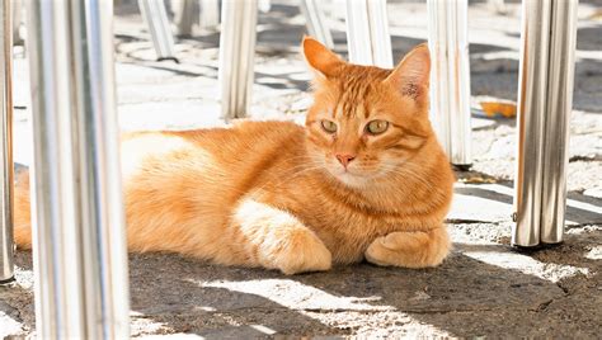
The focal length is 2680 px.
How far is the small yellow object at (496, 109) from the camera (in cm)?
277.5
